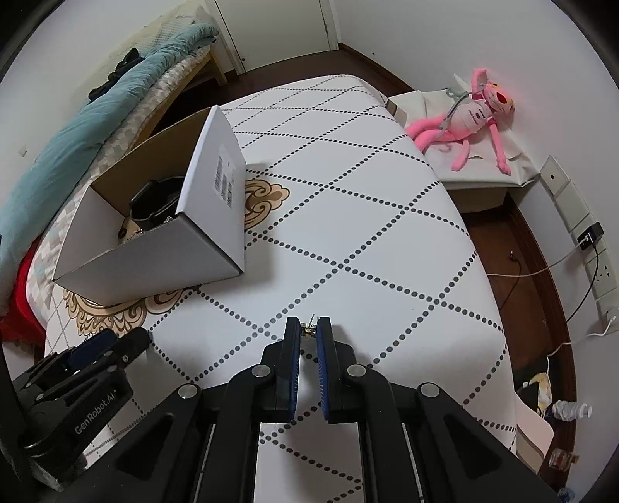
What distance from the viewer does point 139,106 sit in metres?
0.537

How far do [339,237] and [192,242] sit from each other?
90mm

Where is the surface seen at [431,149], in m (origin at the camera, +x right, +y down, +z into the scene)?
(0.305, -0.280, 0.483)

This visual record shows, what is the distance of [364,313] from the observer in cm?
13.0

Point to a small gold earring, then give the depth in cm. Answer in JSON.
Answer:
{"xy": [308, 329], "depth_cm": 12.8}

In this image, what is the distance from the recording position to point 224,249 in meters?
0.132

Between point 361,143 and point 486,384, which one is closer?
point 486,384

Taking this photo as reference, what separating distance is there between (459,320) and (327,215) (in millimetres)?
111

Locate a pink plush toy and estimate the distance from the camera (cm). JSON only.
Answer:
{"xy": [471, 120], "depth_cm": 43.0}

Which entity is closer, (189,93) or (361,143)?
(361,143)

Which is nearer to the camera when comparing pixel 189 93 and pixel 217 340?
pixel 217 340

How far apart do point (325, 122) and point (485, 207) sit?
0.546 metres

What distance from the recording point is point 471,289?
119 mm

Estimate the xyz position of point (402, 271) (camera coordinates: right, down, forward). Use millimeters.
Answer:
(57, 5, 135)

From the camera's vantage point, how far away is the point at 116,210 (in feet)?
0.692

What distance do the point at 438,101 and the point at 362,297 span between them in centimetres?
77.0

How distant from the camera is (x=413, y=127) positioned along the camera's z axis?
0.501m

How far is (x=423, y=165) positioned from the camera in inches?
6.55

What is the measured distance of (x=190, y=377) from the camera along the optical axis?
0.133 metres
